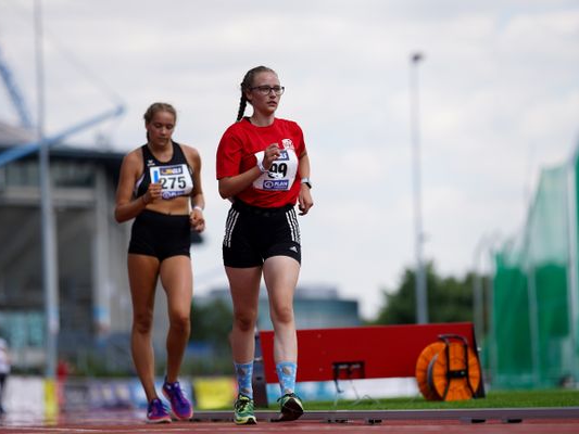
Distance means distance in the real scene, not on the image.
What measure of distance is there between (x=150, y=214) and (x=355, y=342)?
3.85 metres

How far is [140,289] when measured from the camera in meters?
10.9

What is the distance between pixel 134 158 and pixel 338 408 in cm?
276

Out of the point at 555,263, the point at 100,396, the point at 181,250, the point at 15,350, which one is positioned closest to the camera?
the point at 181,250

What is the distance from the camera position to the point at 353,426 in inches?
326

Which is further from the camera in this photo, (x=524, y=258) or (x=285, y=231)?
(x=524, y=258)

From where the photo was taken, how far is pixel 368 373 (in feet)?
46.2

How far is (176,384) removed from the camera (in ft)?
36.5

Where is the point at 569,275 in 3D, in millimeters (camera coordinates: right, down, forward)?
(4765, 988, 24411)

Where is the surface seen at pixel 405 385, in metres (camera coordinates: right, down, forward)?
(3.52, 5.12, 43.54)

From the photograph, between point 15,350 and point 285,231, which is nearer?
point 285,231

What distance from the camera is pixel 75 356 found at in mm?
61146

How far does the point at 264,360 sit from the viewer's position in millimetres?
13845

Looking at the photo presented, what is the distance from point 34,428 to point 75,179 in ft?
230

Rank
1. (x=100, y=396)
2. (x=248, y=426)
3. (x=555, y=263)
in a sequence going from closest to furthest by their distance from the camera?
(x=248, y=426)
(x=555, y=263)
(x=100, y=396)

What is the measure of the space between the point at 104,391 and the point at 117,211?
29658mm

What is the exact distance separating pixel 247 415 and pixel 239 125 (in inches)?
72.0

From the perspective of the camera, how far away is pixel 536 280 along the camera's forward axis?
29612 millimetres

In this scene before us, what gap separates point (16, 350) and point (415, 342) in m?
49.1

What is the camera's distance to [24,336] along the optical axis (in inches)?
2477

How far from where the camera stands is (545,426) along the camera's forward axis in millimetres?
7091

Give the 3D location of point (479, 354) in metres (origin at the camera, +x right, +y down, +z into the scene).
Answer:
(1.84, 1.33, 13.91)

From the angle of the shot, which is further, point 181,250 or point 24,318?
point 24,318
